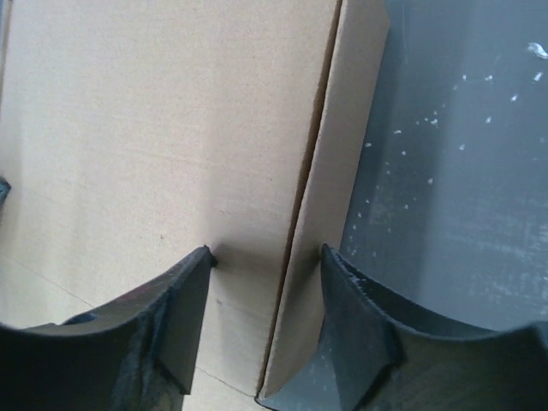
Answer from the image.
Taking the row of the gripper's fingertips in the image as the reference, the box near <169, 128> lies above it.
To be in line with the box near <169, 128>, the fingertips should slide 4.5 centimetres left.
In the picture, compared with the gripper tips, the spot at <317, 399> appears lower.
